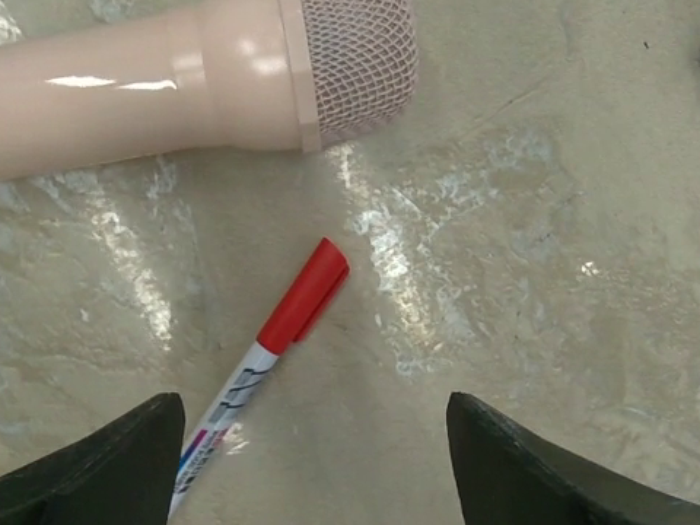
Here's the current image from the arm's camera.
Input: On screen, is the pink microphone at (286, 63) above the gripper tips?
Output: Yes.
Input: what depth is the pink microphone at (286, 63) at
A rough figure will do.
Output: That's 14 cm.
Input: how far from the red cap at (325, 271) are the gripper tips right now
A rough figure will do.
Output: That's about 6 cm.
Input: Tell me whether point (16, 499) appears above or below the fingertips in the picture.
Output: Point (16, 499) appears below the fingertips in the picture.
